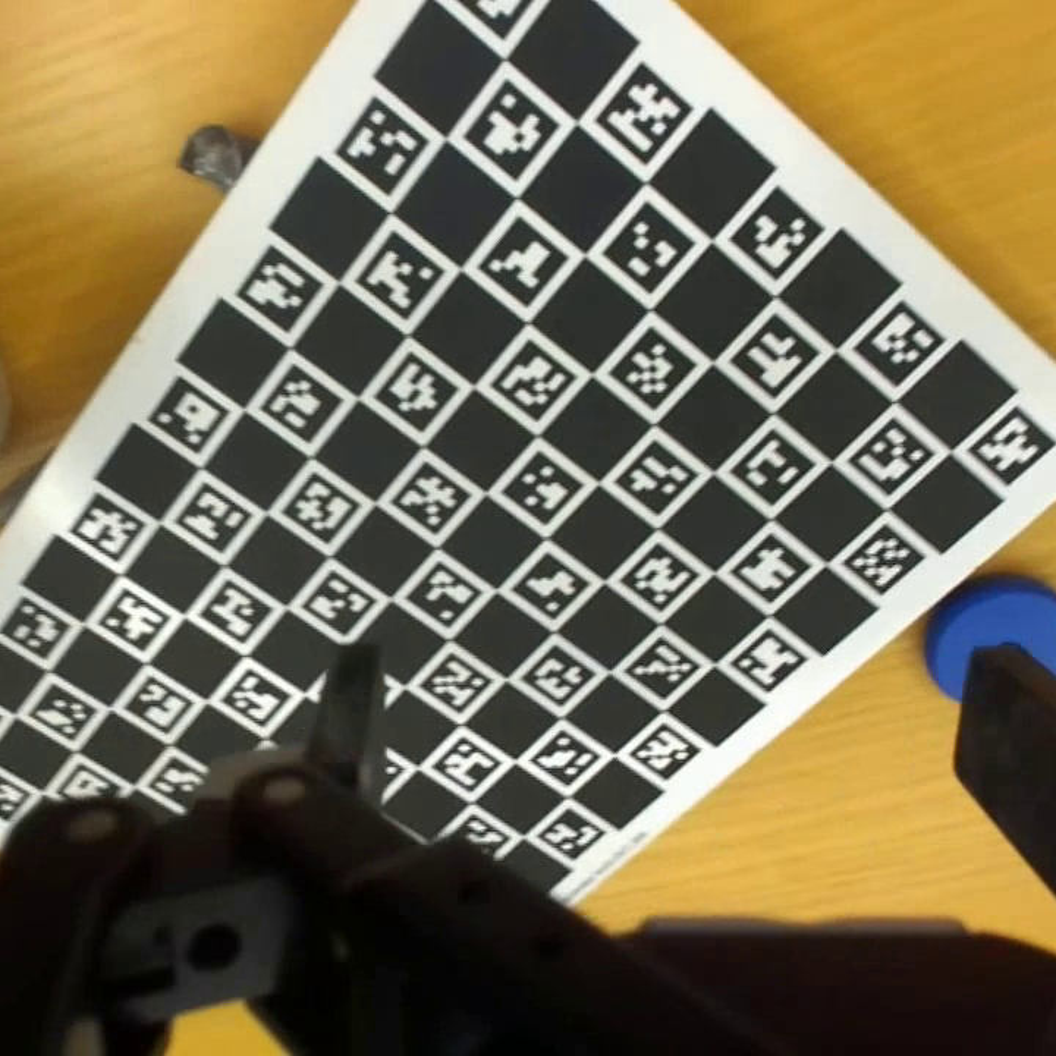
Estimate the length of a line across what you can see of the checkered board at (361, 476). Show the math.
True span: about 19.8 cm
Edge pixels: (166, 292), (701, 796)
Span in pixels = sqrt((701 - 166)^2 + (796 - 292)^2) = 735 px
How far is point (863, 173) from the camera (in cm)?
24.4
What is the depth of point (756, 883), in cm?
33.1
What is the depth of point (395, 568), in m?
0.281
